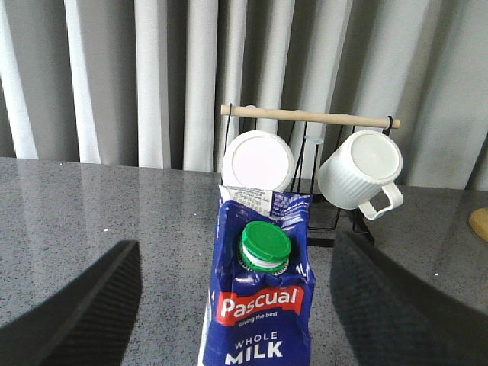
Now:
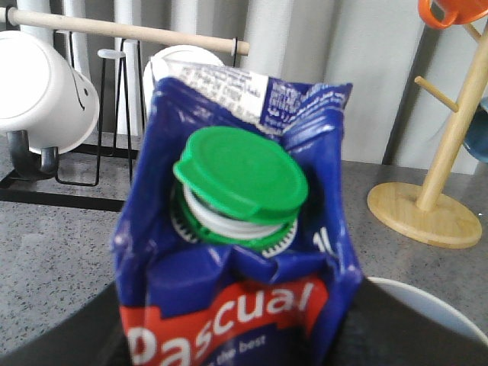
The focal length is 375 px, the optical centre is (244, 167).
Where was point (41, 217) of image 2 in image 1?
hidden
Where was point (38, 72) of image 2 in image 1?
[282, 161]
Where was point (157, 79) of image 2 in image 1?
moved
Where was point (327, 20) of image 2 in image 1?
[422, 79]
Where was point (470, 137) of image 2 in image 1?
out of view
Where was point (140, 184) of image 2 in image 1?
moved
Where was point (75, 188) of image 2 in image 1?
hidden
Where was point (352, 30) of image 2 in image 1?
[447, 89]
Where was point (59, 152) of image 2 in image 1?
hidden
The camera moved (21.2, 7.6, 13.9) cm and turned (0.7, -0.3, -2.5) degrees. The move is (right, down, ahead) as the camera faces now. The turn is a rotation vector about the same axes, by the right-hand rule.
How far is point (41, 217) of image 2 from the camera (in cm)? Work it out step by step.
Match in image 1: hidden, so can't triangulate
Estimated depth ≈ 37.1 cm
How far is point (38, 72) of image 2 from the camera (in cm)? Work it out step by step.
Match in image 1: (282, 161)
Lens distortion: small
With the camera's turn undone = (282, 161) rotated by (-0.7, 0.3, 2.5) degrees = (284, 167)
Parallax in x = 284 - 38 = 246 px
Pixels from centre = 284 - 244 = 40 px
Depth = (focal length · move right - pixels from centre · move ahead) / parallax = (375 · 21.2 - 40 · 13.9) / 246 = (7950 - 556) / 246 = 7394 / 246 = 30.1 cm
